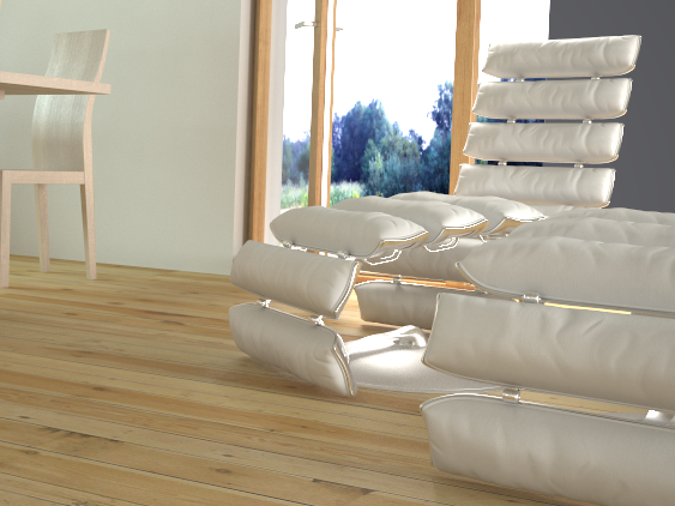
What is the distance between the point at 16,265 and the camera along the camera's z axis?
468cm

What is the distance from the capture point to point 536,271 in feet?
5.64

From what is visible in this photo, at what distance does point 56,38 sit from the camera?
4413 mm

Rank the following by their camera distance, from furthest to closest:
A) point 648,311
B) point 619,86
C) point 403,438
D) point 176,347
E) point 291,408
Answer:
point 619,86, point 176,347, point 291,408, point 403,438, point 648,311

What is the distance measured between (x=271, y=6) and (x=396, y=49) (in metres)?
21.6

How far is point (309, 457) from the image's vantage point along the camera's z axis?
184cm

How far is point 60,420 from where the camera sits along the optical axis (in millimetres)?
2006

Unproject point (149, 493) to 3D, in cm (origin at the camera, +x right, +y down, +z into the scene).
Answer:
(-28, 36, 160)

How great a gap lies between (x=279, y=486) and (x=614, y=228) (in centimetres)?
71

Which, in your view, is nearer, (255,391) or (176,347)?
(255,391)

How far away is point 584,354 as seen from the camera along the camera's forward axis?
1.56 m

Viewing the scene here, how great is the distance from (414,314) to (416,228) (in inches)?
35.6

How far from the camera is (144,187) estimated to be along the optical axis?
4.81 meters

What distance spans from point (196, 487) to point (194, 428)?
1.17 feet

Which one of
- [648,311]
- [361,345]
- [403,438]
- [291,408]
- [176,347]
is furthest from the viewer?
[176,347]

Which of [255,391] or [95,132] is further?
[95,132]

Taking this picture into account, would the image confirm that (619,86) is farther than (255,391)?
Yes

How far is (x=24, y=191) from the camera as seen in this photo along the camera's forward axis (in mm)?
5129

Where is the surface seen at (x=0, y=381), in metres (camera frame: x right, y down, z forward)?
(-0.74, 0.28, 2.31)

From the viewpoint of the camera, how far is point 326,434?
2.00 m

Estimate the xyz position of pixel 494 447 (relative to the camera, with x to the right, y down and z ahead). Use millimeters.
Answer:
(235, 292, 1634)

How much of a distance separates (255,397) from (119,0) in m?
3.05

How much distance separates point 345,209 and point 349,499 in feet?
3.97
